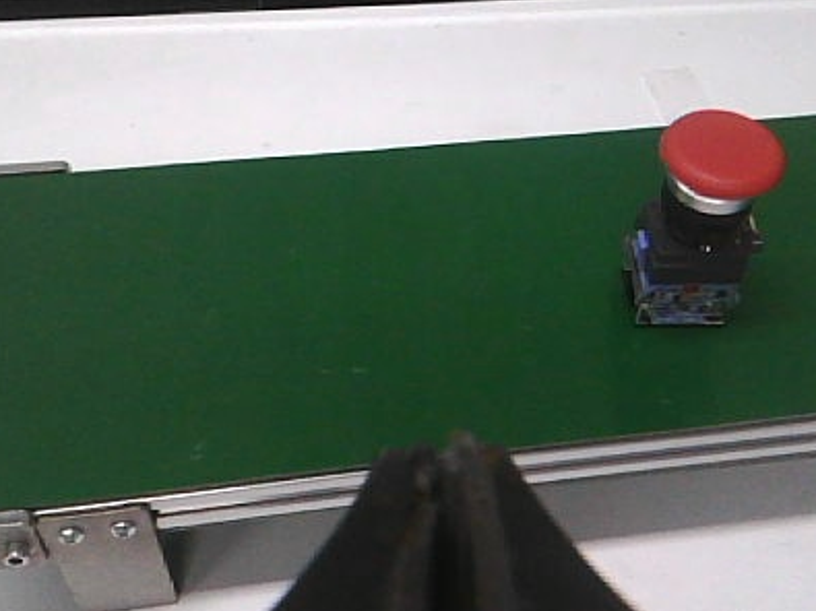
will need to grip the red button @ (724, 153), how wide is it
~4.0 cm

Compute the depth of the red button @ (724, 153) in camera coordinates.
~32.6 cm

